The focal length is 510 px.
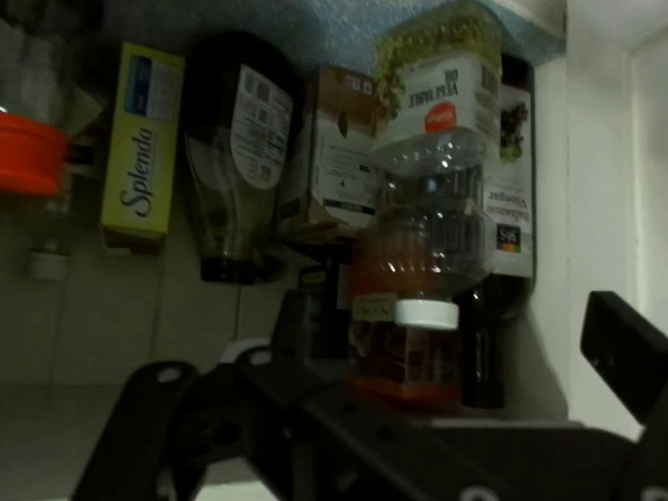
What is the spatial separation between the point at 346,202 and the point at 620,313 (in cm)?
28.6

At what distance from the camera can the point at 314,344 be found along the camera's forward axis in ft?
1.670

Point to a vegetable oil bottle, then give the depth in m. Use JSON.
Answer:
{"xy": [449, 91], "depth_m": 0.315}

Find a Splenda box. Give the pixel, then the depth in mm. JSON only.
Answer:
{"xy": [142, 140], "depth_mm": 399}

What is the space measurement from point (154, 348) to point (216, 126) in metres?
0.232

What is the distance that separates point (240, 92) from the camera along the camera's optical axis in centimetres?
37.2

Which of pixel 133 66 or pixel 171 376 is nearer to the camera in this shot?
pixel 171 376

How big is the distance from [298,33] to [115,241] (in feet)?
0.698

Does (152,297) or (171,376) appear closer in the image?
(171,376)

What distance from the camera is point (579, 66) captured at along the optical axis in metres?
0.313

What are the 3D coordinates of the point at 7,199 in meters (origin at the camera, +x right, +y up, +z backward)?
(-0.229, 0.036, -0.365)

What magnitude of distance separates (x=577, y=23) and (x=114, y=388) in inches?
17.95

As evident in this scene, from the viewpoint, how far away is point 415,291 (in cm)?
32.2

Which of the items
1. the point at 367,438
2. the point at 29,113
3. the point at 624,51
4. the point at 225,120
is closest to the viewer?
the point at 367,438

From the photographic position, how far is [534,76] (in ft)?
1.279

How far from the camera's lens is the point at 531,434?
9.3cm

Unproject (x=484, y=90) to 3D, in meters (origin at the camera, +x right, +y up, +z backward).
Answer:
(0.094, 0.101, -0.318)

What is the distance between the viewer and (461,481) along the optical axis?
0.235 feet

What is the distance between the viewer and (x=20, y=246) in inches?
16.94
